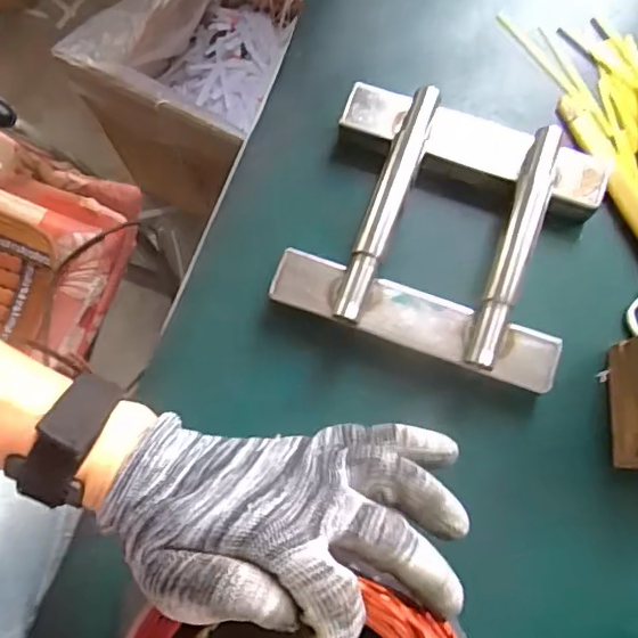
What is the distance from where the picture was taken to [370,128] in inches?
18.59

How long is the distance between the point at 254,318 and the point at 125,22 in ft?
2.11

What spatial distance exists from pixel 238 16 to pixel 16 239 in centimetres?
65.5

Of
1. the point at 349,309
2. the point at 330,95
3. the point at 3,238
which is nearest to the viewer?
the point at 349,309

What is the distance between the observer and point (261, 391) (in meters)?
0.46

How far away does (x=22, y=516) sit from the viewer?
48.8 centimetres

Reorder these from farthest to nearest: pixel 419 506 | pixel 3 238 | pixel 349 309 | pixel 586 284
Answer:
pixel 3 238 → pixel 586 284 → pixel 349 309 → pixel 419 506

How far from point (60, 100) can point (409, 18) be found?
103.6 centimetres

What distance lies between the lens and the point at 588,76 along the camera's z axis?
1.657 ft

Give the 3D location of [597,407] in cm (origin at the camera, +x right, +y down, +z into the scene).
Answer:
(19.3, 6.1, 44.3)

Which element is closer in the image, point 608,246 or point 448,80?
point 608,246

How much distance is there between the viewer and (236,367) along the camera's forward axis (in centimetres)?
45.3

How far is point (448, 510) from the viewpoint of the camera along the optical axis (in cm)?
27.0

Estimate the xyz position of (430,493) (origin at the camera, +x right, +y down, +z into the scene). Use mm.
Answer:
(47, 73, 268)

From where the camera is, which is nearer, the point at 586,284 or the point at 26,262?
the point at 586,284

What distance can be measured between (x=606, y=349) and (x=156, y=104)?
0.65 metres

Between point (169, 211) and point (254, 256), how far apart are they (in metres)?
0.84

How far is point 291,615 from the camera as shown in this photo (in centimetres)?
23.2

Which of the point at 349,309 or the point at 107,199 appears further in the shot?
the point at 107,199

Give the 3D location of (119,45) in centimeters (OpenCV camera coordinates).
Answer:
(-27.7, -37.9, 88.4)

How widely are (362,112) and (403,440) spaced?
0.28m

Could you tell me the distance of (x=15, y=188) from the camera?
0.71 m

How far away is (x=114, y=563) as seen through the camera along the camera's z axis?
403 millimetres
